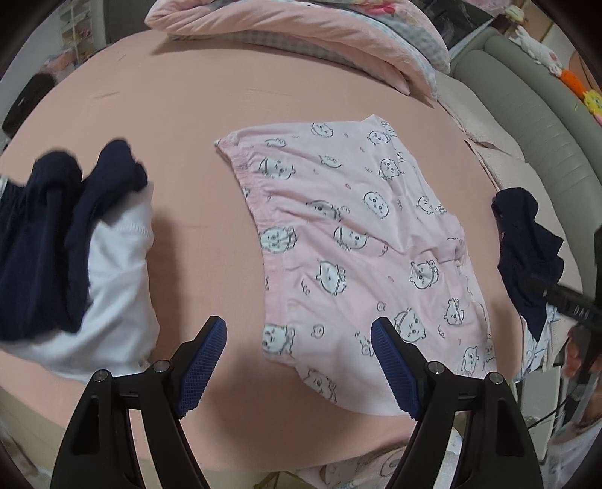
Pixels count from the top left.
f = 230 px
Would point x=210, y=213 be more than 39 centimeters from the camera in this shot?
No.
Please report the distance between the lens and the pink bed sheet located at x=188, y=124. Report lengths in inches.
~11.2 inches.
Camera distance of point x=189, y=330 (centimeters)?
~18.4 centimeters.
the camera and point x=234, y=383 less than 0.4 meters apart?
Yes.
